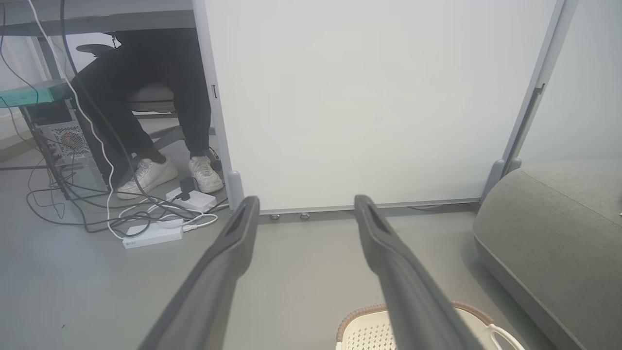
1. does the camera sit more than 50 cm from the computer tower @ 62,151
yes
2. How far does pixel 519,176 lie from the point of view of this shot?
57.7 cm
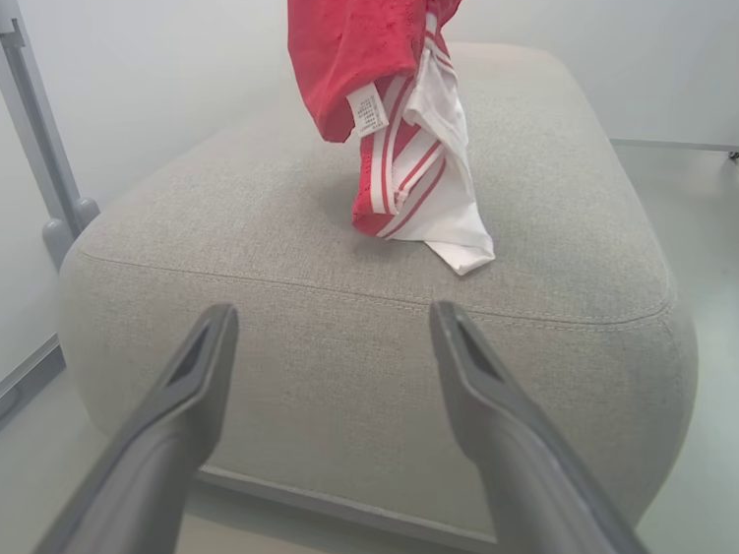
3. does the camera sit more than 20 cm from the seat @ 324,232
yes
4. How far does pixel 587,65 lie from the point of view of this shot?
133.8 cm
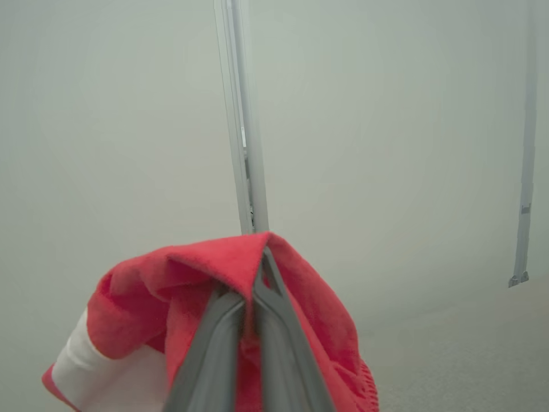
5. does the camera sit more than 60 cm from pixel 540,232
yes
6. How far does pixel 456,54 lie from the point of view of this shot?
83.7 cm
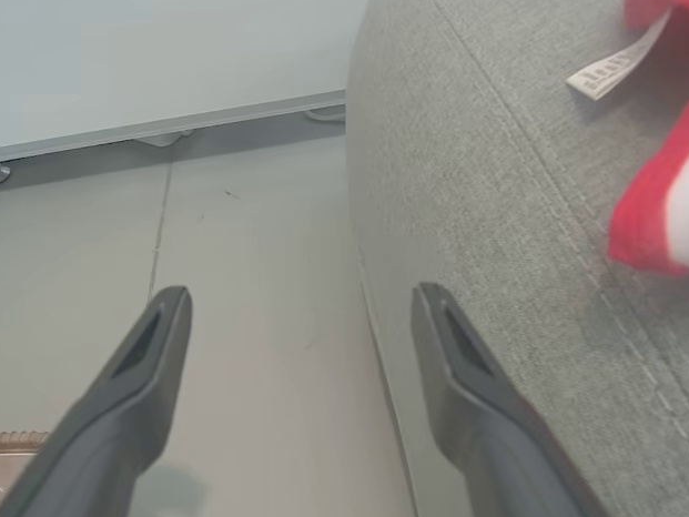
7. does the camera sit more than 40 cm from the small white tag @ 610,72
no
8. How far does pixel 646,307 lie from the point of view of this shot?
13.7 cm
